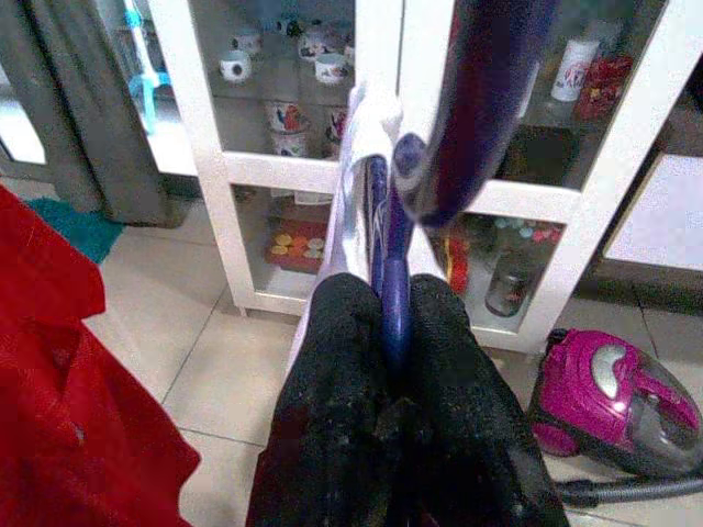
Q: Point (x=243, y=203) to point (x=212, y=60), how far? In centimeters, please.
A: 25.9
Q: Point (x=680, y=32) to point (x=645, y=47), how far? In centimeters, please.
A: 3.2
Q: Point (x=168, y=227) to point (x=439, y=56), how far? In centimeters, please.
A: 95.1
